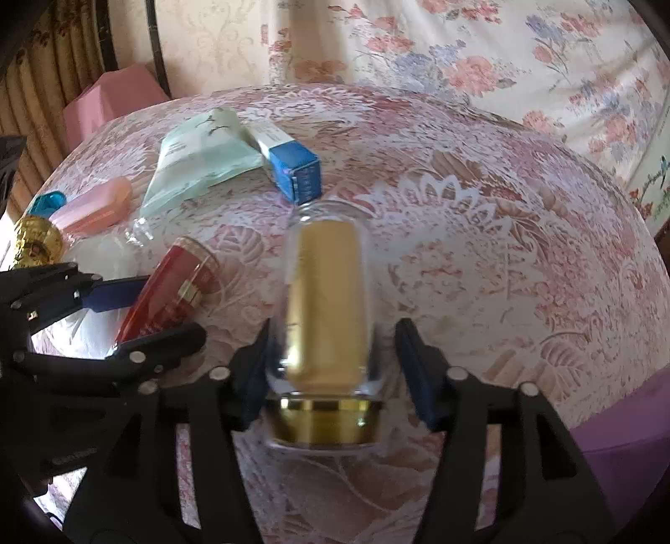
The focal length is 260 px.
Work out how far the spot at (164, 355) is from the camera's viewpoint. [inches] 3.6 inches.
Going by depth from the camera, is the spot at (492, 401) the nearer one relative to the spot at (420, 307)? Answer yes or no. Yes.
how far away is the spot at (498, 148) from the spot at (156, 357)
[inches] 14.3 inches.
Need depth of the spot at (498, 148) from the camera. [inches] 9.8 inches.
Checking: how far is the spot at (156, 357) from my camera right now, in inches? 3.4 inches.
Find the depth of the spot at (451, 58). [inches] 15.8 inches.
